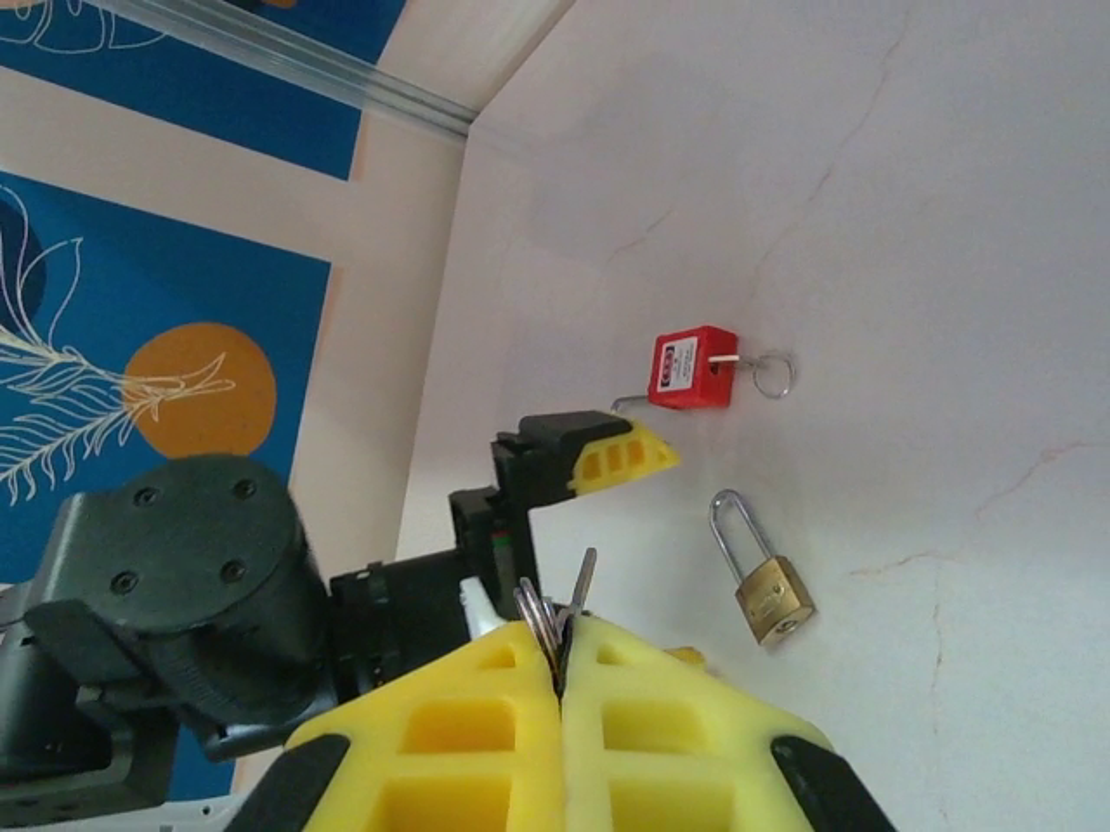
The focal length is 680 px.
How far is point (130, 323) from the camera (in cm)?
73.7
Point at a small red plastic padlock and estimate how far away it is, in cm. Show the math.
Pixel: (687, 380)
Endpoints: (687, 407), (699, 328)
Span in the image = √((699 − 687)² + (407 − 328)²) = 80 px
Real span ≈ 4.0 cm
Depth = focal length × real span / span in the image = 680 × 4.0 / 80 = 34.0 cm
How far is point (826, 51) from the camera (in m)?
0.333
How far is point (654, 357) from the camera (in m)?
0.376
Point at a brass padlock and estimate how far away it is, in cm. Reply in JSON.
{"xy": [772, 597], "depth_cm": 28.3}
